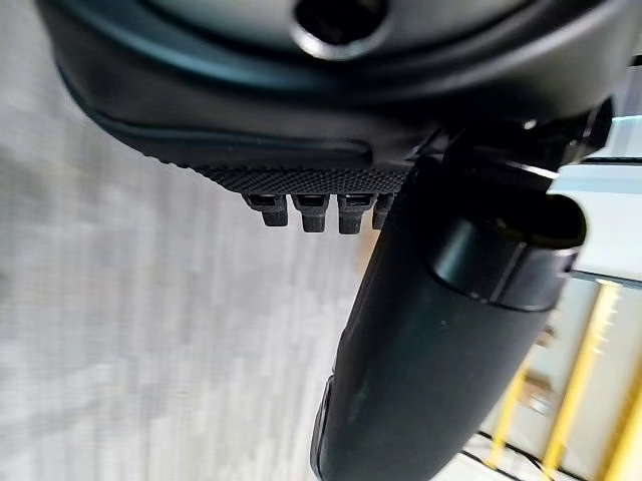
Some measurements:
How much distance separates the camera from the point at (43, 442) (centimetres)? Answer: Around 56.6 centimetres.
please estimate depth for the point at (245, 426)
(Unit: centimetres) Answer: Around 96.7 centimetres.
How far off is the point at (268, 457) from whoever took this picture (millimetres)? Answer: Around 1084 millimetres.
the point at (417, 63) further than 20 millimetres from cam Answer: Yes.
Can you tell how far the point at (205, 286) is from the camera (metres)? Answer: Around 0.761 metres.
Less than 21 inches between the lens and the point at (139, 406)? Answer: No.
